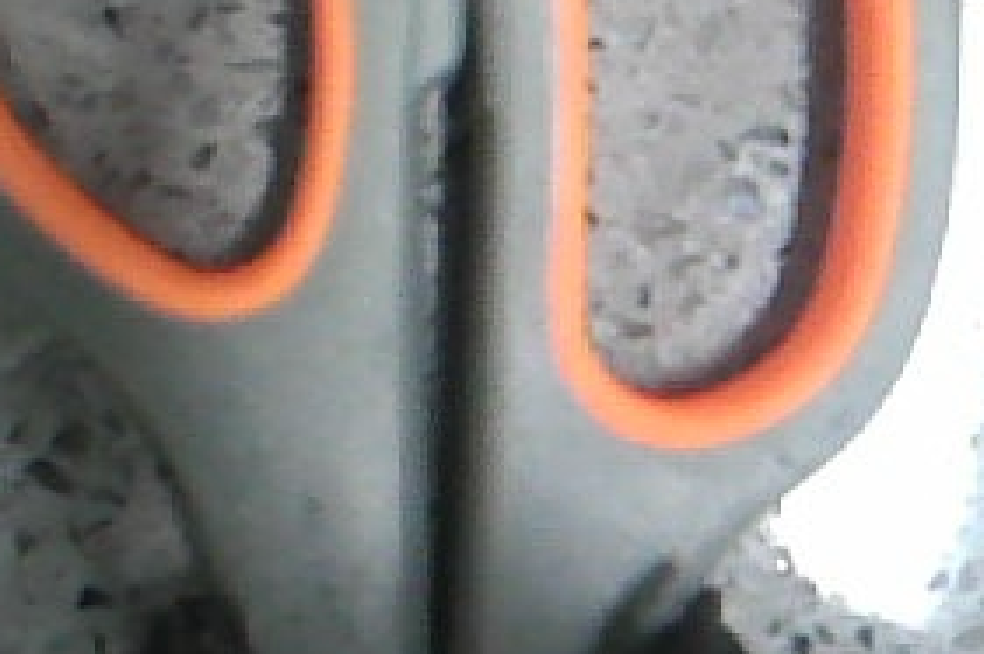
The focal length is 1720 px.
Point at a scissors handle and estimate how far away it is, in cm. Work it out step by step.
Location: (607, 491)
Edge pixels: (474, 232), (943, 218)
Apparent size = √((943 - 474)² + (232 - 218)²) = 469 px
Real size ≈ 3.3 cm
Distance = focal length · real size / apparent size = 1720 · 3.3 / 469 = 12.1 cm
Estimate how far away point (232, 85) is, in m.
0.126
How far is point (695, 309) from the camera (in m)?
0.128
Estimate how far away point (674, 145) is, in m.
0.127
